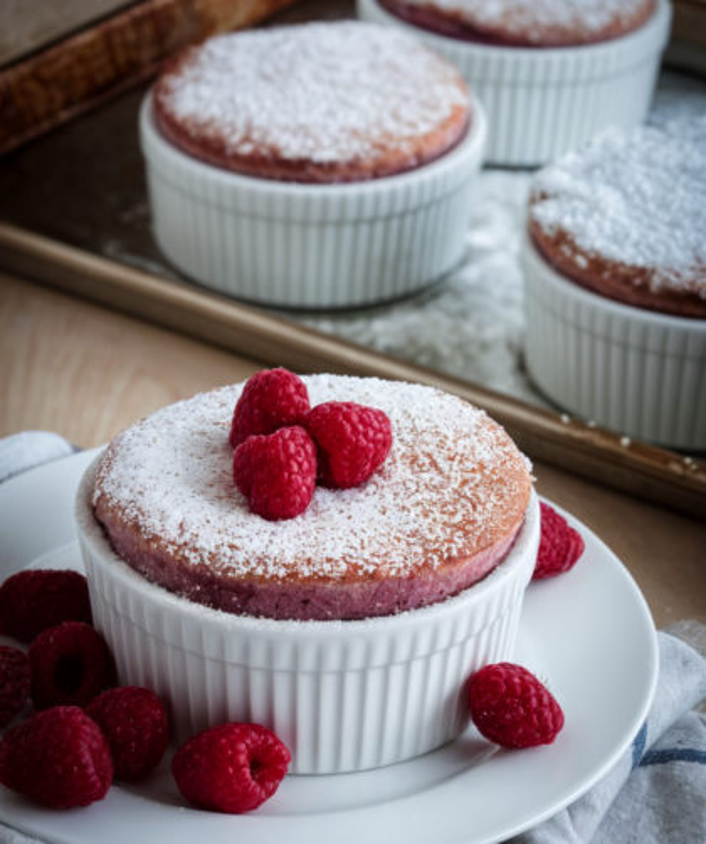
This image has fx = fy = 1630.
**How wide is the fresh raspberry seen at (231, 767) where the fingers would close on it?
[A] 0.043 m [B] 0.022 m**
[B] 0.022 m

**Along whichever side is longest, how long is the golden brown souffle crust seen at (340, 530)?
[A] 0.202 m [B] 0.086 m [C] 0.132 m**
[B] 0.086 m

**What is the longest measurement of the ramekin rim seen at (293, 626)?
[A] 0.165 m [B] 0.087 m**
[B] 0.087 m

